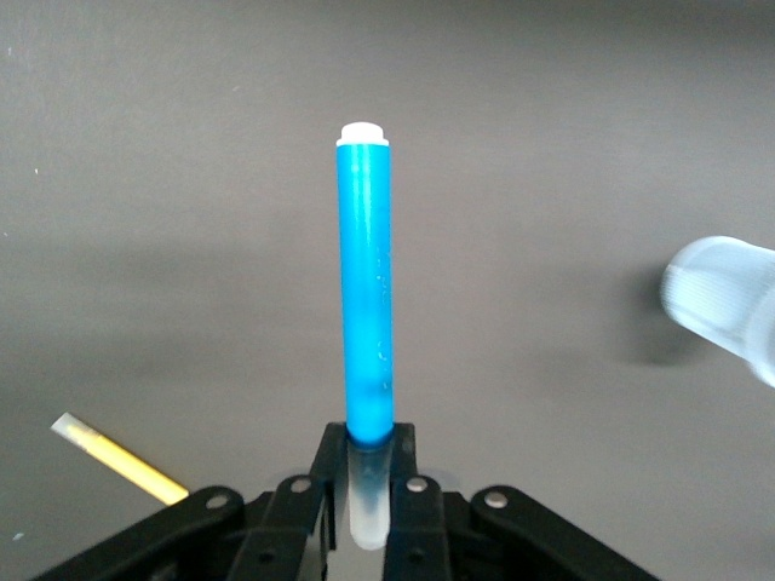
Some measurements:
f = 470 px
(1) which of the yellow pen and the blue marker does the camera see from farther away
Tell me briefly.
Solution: That's the yellow pen.
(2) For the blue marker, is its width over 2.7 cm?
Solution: Nope
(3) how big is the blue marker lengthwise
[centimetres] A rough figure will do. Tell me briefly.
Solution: That's around 10 cm.
